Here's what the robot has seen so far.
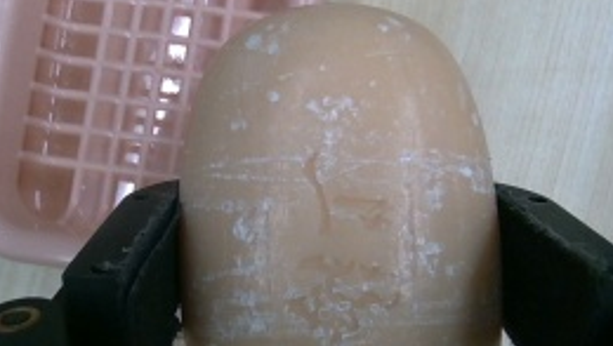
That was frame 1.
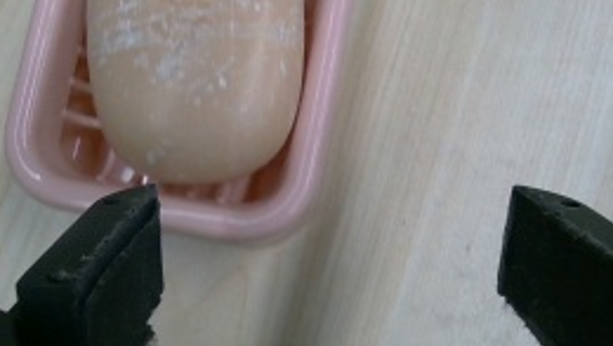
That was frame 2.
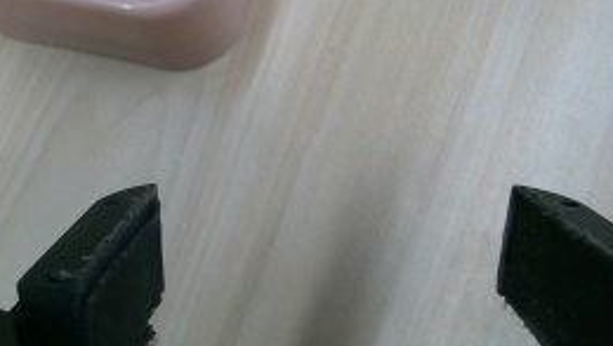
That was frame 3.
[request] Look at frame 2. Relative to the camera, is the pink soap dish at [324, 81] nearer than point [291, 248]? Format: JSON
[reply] {"value": true}
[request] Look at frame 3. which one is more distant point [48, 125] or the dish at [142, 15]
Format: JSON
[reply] {"value": "point [48, 125]"}
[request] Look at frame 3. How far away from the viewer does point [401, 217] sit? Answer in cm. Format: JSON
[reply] {"value_cm": 15.1}
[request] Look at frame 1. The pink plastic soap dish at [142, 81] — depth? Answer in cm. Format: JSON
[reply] {"value_cm": 15.2}
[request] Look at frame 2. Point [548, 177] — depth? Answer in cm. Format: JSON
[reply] {"value_cm": 16.7}
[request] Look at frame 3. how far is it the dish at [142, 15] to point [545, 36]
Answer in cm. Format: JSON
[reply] {"value_cm": 12.0}
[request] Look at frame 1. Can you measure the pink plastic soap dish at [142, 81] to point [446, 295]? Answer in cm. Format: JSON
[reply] {"value_cm": 11.2}
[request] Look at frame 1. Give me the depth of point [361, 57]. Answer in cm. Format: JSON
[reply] {"value_cm": 8.2}
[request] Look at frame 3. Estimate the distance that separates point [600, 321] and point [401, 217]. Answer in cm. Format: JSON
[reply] {"value_cm": 7.8}
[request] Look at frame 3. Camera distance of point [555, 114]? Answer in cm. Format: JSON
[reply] {"value_cm": 15.8}
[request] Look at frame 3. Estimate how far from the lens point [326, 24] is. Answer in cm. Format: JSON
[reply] {"value_cm": 16.0}
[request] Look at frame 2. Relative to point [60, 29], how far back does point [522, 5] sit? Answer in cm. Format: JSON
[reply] {"value_cm": 3.2}
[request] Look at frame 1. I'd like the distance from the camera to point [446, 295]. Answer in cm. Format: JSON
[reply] {"value_cm": 7.7}
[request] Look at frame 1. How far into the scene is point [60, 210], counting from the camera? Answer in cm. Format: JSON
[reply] {"value_cm": 14.4}
